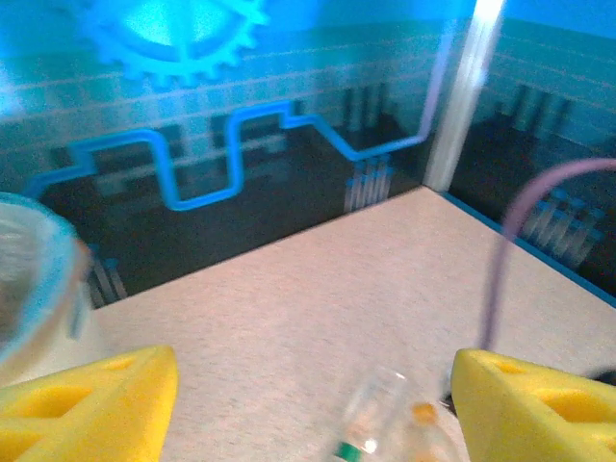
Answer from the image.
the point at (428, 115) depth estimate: 84.4 cm
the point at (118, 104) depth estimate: 49.0 cm
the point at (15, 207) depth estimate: 35.3 cm
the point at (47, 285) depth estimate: 28.8 cm
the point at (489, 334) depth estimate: 62.6 cm
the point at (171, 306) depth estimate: 65.1 cm
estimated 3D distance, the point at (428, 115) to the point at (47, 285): 79.2 cm
